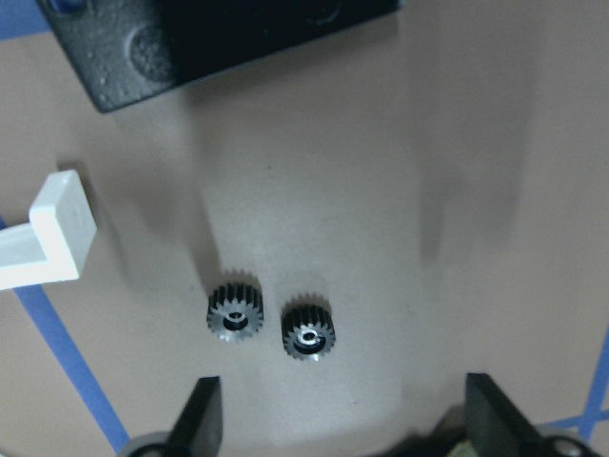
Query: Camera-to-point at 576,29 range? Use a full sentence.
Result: From where the picture was taken, the point at 576,29 is about 0.138 m away.
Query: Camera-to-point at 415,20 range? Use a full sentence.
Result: From where the picture was taken, the point at 415,20 is about 0.131 m away.
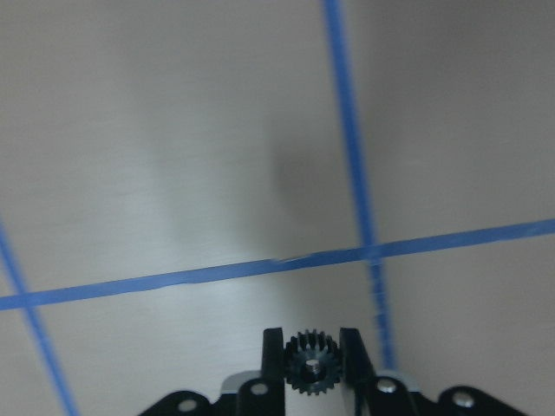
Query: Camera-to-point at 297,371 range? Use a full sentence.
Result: From where the picture was taken, the point at 297,371 is about 0.125 m away.
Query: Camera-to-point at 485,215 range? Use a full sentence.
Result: From where the picture was taken, the point at 485,215 is about 0.258 m away.
